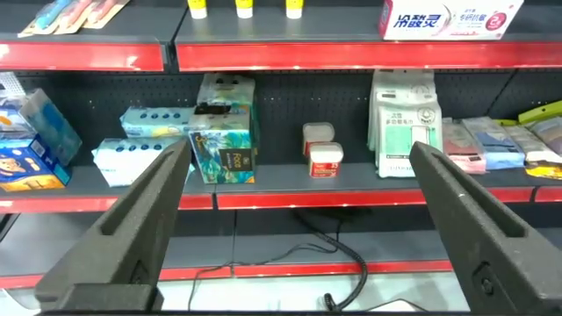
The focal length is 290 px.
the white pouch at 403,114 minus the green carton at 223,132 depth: 7 inches
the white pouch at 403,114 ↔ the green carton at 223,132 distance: 19 inches
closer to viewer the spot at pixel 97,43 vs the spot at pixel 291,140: the spot at pixel 97,43
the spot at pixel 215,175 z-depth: 29 inches
